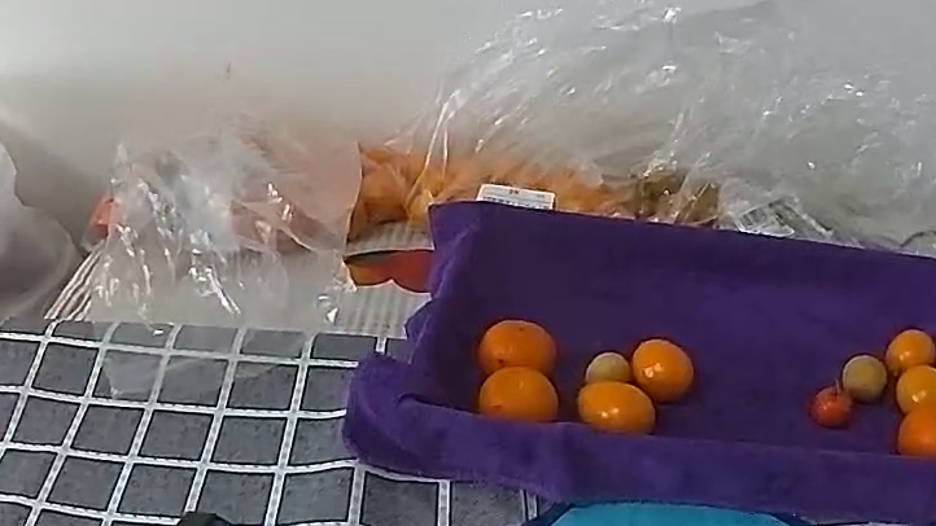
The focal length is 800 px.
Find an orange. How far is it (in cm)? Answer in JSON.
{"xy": [514, 390], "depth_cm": 39.1}
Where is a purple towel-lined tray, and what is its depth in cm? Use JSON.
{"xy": [766, 314], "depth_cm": 51.2}
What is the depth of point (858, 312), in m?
0.516
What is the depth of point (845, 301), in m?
0.521
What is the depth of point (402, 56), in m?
0.605
